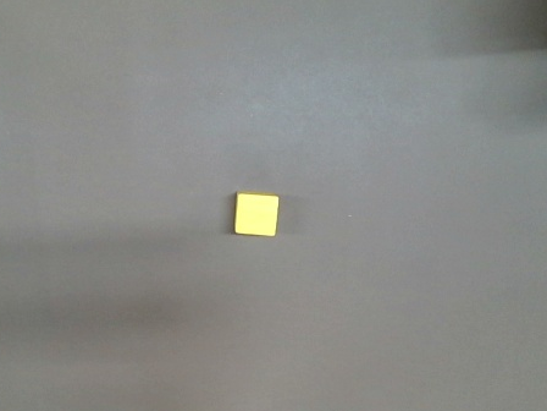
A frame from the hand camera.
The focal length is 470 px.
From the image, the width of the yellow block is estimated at 51 mm.
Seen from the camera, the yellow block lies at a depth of 580 mm.
